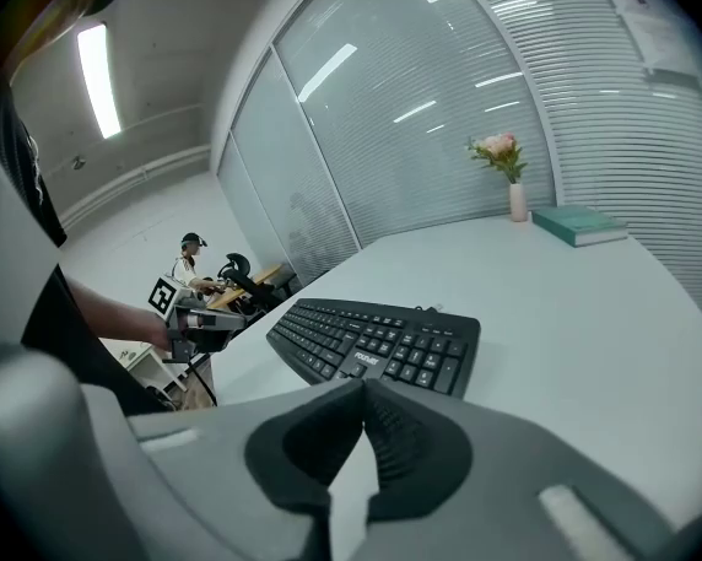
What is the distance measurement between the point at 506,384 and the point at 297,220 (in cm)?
173.2

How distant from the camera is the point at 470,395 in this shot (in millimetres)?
154

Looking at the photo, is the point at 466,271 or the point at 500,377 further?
the point at 466,271

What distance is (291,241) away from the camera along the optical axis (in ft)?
6.082

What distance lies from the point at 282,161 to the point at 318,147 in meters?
0.449

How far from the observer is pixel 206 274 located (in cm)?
237.8

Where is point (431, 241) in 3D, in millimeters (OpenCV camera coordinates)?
(303, -151, 659)

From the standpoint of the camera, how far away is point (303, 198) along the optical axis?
140.6cm

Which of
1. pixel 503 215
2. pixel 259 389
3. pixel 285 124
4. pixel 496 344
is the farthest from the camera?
pixel 285 124

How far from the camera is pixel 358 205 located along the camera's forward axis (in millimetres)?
1119

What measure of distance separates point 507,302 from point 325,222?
1321 millimetres

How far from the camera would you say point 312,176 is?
1228mm

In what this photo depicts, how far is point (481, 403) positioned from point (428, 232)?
75.2 centimetres

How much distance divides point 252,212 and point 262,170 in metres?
0.708

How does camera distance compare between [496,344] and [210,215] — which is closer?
[496,344]

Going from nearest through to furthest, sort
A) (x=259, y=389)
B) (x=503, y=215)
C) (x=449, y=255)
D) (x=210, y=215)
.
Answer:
(x=259, y=389) → (x=449, y=255) → (x=503, y=215) → (x=210, y=215)

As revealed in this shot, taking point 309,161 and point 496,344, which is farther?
point 309,161

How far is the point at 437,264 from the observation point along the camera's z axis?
1.544ft

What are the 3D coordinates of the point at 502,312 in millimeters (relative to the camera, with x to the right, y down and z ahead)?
(232, 48, 230)

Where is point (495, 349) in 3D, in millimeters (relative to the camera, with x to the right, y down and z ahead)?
(181, 86, 186)

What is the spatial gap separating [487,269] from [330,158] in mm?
1120

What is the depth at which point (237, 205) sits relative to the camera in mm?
2353

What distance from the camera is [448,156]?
664mm
